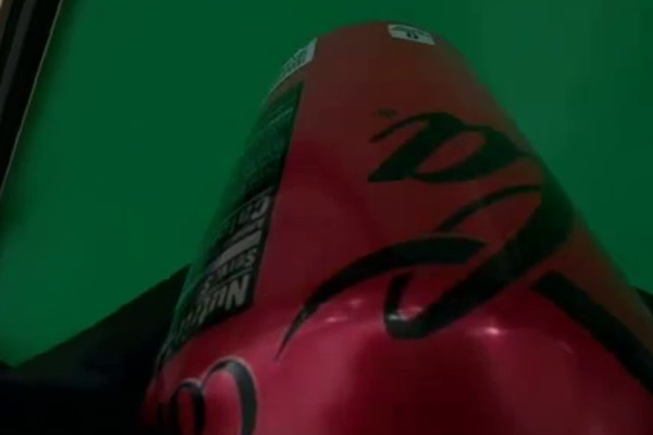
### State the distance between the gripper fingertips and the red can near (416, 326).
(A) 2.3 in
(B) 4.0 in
A

